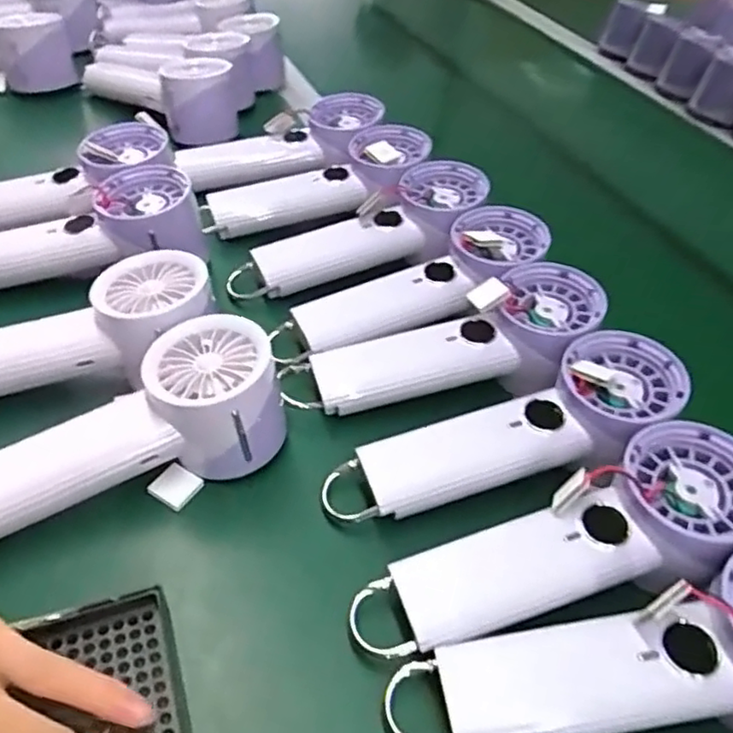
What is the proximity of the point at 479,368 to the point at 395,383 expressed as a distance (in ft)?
0.17

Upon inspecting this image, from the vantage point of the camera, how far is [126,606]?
28.2 centimetres

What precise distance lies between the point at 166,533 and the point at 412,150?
1.156 ft

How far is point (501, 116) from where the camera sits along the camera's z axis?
693 millimetres

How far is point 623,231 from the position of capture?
603mm

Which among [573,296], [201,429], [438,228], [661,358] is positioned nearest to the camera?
[201,429]

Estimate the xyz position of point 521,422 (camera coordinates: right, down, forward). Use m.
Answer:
(0.081, 0.029, 0.349)

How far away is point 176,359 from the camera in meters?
0.33

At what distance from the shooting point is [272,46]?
0.66 meters

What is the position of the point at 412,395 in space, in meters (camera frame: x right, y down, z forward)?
(0.027, 0.017, 0.393)

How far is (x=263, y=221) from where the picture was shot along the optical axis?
1.640 feet

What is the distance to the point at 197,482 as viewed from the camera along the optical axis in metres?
0.35

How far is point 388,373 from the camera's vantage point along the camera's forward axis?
15.29 inches

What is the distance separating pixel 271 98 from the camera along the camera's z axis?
0.73 m

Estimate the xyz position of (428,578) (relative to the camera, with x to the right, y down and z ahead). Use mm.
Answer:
(28, 95, 300)

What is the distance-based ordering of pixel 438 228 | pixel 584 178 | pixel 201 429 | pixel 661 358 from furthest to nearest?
1. pixel 584 178
2. pixel 438 228
3. pixel 661 358
4. pixel 201 429

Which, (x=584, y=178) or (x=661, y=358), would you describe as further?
(x=584, y=178)

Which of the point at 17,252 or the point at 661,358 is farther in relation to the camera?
the point at 17,252

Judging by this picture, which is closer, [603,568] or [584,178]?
[603,568]

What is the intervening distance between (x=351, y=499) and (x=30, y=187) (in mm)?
323

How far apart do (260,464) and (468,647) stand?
136 mm

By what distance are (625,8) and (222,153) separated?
0.71 meters

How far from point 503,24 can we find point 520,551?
0.98 meters
